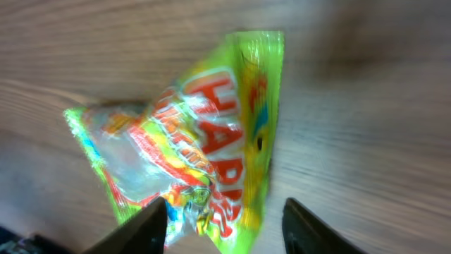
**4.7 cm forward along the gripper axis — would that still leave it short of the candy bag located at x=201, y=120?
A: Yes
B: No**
B: No

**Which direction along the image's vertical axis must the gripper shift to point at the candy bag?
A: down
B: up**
B: up

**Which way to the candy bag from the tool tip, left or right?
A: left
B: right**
A: left

